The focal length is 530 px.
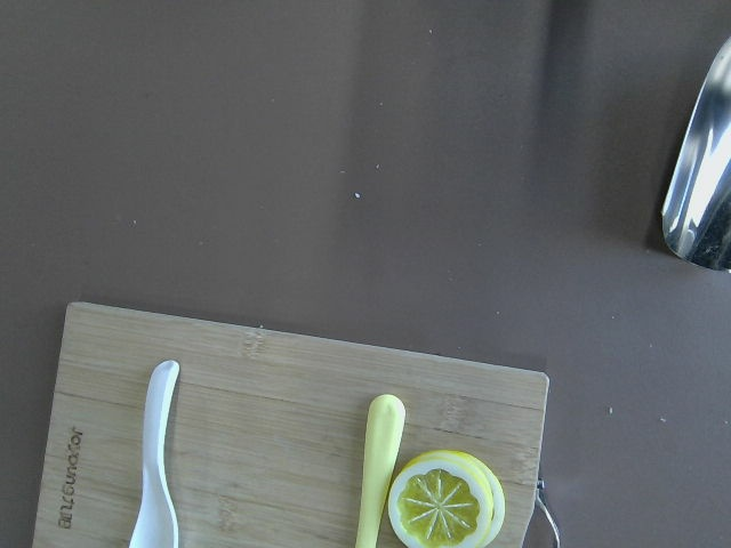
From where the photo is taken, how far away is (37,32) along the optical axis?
41.3 centimetres

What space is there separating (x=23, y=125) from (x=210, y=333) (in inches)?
9.18

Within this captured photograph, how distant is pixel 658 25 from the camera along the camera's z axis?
327 millimetres

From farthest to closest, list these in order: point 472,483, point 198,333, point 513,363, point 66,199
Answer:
1. point 66,199
2. point 198,333
3. point 513,363
4. point 472,483

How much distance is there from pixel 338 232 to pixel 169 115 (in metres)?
0.16

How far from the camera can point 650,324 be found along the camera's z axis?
0.32 m

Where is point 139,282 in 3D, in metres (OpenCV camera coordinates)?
(-0.164, 0.007, 0.382)

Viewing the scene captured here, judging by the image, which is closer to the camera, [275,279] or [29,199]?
[275,279]

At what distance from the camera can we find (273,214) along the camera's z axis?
36.7 cm

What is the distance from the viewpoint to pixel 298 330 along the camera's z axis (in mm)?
358

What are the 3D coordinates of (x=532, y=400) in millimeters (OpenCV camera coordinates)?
(98, 76, 312)

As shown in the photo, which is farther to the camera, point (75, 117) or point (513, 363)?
point (75, 117)

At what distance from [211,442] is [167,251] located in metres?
0.14

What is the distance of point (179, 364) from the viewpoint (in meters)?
0.35

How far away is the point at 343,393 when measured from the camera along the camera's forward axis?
0.33 meters

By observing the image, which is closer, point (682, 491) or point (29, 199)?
point (682, 491)

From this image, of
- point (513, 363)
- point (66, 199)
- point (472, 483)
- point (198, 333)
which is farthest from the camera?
point (66, 199)

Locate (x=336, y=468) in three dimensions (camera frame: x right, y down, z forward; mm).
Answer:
(-19, 123, 329)

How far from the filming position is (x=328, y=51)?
1.203ft

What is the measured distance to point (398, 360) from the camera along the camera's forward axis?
12.88 inches

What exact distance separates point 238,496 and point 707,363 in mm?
299

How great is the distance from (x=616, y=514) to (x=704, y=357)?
0.11m

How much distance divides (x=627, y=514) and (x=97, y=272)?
0.39m
